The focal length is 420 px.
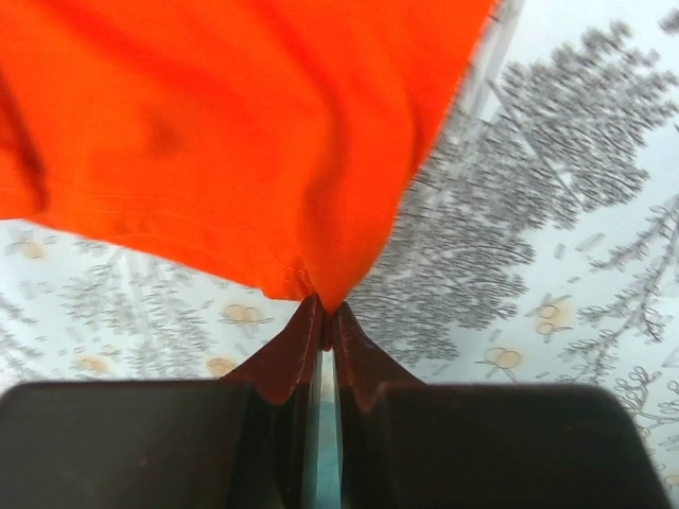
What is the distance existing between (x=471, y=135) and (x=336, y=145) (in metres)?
0.042

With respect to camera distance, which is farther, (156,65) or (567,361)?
(567,361)

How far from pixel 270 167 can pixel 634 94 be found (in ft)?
0.353

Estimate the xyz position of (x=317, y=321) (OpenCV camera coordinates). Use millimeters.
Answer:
(-4, 20, 129)

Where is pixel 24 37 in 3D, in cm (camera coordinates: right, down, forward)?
(-9.2, -6.6, 12.3)

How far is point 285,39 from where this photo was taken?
11.4cm

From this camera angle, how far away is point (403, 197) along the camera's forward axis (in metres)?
0.143

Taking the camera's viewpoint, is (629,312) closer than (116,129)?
No

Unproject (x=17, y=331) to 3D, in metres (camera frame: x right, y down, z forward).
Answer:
(-0.171, 0.040, 0.224)

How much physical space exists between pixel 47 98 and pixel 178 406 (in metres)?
0.143

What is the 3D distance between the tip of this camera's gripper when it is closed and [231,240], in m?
0.044

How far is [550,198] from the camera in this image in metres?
0.135

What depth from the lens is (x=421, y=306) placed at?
169 millimetres

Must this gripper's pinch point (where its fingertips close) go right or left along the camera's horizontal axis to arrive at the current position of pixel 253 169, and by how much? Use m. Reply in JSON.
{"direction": "left", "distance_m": 0.025}

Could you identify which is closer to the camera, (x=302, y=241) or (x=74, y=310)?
(x=302, y=241)

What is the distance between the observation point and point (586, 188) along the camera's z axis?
131 mm

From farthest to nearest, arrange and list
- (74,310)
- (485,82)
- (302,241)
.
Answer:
(74,310) → (302,241) → (485,82)

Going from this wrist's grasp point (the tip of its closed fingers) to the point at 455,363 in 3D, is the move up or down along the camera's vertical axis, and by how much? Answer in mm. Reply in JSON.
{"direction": "down", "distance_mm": 29}

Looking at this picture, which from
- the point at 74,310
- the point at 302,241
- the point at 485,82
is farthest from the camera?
the point at 74,310

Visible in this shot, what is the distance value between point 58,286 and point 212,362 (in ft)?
0.268

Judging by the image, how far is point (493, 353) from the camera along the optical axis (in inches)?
7.02

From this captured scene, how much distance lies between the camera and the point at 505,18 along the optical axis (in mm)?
108

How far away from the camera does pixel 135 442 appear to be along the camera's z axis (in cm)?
3.1

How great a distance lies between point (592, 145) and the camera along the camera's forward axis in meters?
0.123

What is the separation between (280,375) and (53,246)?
6.11 inches

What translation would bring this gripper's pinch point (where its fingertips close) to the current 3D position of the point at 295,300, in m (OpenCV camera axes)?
(-0.013, -0.001, 0.020)

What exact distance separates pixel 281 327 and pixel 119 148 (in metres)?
0.098
